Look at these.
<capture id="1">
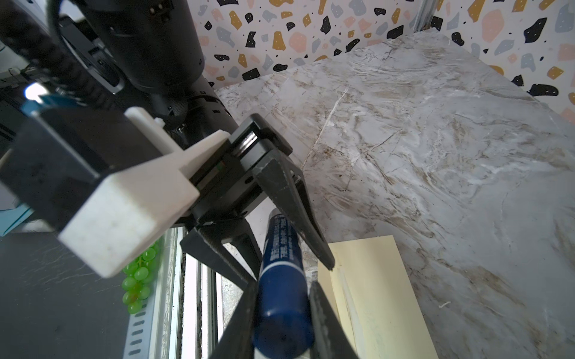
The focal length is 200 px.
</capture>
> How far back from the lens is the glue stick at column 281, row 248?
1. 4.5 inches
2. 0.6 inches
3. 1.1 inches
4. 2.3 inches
1
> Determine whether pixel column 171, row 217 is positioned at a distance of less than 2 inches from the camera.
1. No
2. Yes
1
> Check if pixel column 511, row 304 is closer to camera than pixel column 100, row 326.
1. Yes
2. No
1
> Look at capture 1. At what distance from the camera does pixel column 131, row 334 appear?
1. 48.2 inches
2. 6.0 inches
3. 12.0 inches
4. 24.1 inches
3
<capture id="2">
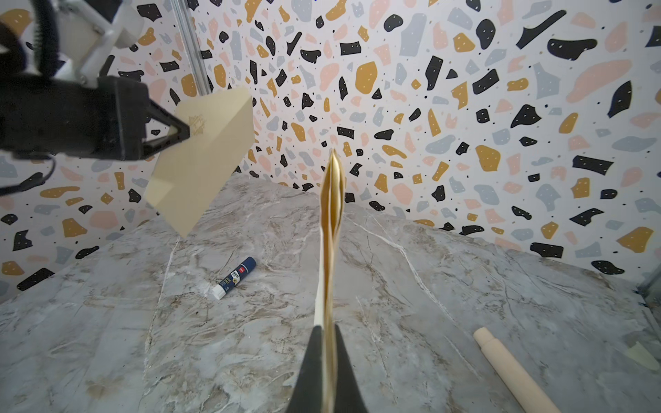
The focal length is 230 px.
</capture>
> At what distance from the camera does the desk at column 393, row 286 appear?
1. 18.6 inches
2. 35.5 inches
1
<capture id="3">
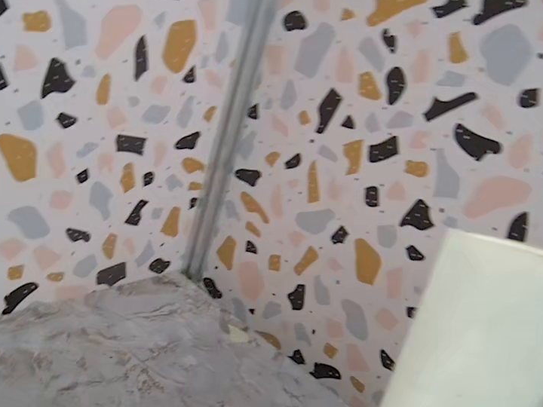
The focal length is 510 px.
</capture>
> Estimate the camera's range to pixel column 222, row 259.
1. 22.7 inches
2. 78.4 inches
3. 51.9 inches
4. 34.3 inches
4
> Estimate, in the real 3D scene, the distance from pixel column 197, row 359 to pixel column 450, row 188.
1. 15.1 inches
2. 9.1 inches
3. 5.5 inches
1
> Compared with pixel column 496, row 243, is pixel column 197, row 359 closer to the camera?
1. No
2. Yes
1
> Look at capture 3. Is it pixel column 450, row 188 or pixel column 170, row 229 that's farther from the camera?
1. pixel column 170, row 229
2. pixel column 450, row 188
1
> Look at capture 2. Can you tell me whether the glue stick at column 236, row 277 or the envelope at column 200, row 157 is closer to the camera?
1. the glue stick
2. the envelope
2
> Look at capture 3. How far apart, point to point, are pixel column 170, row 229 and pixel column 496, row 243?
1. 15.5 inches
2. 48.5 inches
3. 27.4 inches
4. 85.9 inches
3
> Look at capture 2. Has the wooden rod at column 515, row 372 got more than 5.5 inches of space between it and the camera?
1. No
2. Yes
2
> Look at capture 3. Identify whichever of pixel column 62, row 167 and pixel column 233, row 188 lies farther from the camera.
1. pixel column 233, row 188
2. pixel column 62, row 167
1
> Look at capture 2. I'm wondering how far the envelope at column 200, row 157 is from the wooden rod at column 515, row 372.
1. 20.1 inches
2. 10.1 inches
1
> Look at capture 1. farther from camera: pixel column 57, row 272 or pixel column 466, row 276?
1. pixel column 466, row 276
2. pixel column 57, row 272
2
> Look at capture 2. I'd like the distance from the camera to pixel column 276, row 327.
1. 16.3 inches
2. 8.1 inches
1
